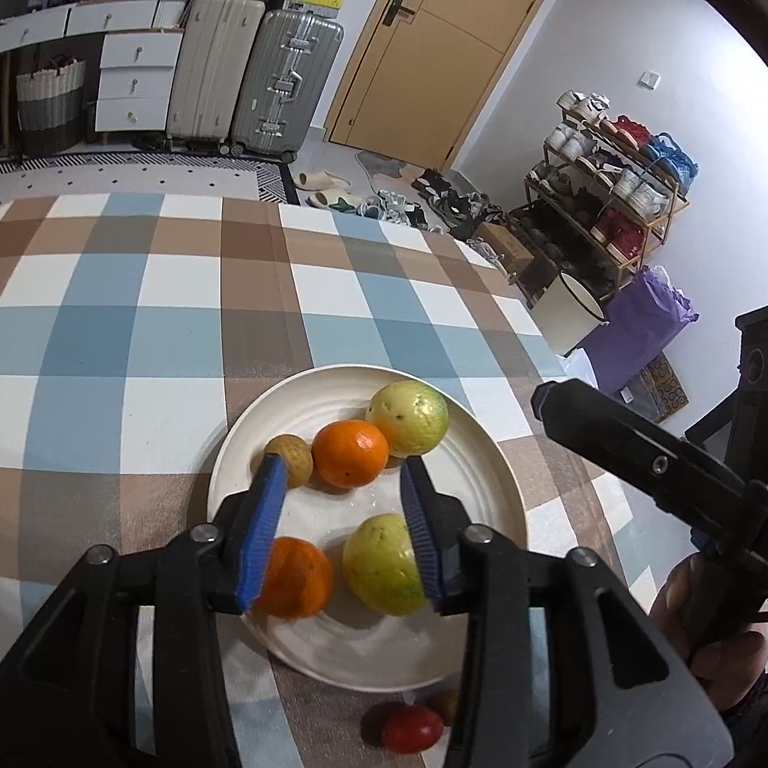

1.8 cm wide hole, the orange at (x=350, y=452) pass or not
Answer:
no
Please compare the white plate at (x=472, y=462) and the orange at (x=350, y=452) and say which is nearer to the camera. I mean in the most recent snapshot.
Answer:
the orange
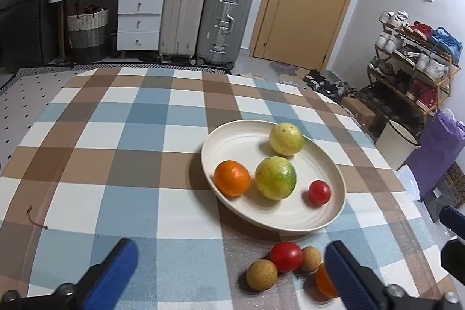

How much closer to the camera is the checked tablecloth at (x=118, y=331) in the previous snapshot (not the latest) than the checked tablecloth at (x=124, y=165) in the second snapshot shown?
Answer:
5.2 cm
